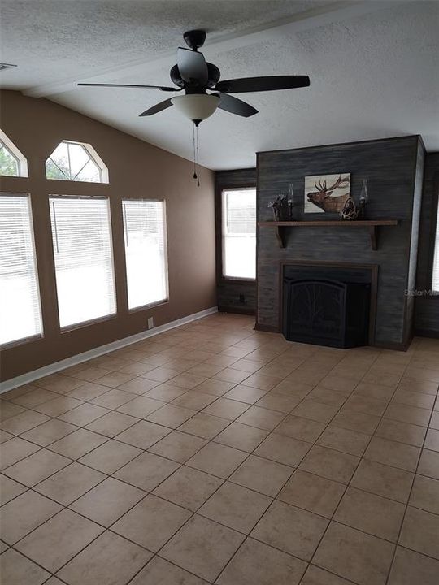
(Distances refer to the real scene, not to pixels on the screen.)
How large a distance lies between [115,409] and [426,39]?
3.46m

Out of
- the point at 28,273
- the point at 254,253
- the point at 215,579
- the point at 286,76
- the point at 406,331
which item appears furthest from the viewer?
the point at 254,253

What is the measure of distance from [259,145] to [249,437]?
355cm

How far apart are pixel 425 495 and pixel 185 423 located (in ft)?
5.50

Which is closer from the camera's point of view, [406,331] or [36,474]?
[36,474]

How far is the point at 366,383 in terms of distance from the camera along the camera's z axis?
154 inches

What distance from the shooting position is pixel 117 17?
237 cm

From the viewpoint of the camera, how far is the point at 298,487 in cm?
244

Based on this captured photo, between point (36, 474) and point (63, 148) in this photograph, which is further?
point (63, 148)

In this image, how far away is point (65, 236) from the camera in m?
4.27

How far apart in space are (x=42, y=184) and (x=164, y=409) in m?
2.45

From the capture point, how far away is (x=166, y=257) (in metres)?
5.68

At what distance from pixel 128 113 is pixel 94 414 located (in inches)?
116

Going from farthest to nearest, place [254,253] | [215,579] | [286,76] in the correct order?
1. [254,253]
2. [286,76]
3. [215,579]

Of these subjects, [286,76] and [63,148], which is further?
[63,148]

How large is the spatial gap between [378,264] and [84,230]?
10.9 ft

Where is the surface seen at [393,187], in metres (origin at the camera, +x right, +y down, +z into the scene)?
(1.92, -1.16, 4.53)

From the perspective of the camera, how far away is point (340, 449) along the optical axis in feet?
9.26

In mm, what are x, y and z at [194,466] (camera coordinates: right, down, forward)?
(-160, 1126, 2648)

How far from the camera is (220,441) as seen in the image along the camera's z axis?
294 centimetres

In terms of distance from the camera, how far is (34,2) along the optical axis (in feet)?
7.16

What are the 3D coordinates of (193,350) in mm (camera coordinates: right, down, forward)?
(-308, 700, 4941)

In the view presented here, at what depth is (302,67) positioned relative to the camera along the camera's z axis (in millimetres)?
3031
